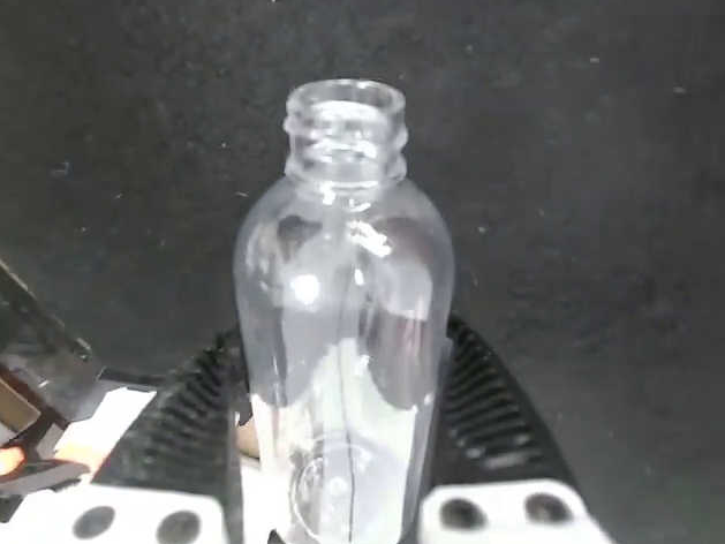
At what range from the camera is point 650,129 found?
0.129 m

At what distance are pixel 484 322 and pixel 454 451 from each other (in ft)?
0.276

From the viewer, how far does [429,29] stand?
0.122 m

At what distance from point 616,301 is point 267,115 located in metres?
0.116

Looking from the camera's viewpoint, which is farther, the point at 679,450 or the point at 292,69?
the point at 679,450

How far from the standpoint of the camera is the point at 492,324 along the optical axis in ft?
0.563

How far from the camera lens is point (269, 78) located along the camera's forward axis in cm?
13.3

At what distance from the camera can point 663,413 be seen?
186mm

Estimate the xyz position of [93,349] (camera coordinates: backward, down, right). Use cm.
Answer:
(-20.4, 3.0, -10.5)

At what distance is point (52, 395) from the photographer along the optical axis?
225mm

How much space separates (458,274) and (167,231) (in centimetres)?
9.3

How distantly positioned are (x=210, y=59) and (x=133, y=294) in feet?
0.302

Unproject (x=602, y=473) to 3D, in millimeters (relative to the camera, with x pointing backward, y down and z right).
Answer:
(-209, 79, 94)

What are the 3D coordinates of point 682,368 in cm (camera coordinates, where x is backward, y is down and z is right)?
(-17.3, 3.1, 10.4)

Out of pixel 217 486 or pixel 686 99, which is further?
pixel 686 99

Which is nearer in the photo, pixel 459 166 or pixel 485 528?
pixel 485 528

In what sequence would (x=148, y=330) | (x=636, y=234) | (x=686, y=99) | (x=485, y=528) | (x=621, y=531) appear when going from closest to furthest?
(x=485, y=528), (x=686, y=99), (x=636, y=234), (x=148, y=330), (x=621, y=531)

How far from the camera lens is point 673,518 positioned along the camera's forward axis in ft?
0.723

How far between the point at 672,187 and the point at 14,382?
0.251m

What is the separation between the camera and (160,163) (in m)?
0.152

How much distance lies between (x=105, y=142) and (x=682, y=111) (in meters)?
0.152

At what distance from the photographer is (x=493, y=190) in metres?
0.144

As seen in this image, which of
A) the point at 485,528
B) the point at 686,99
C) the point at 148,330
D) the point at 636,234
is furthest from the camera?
the point at 148,330
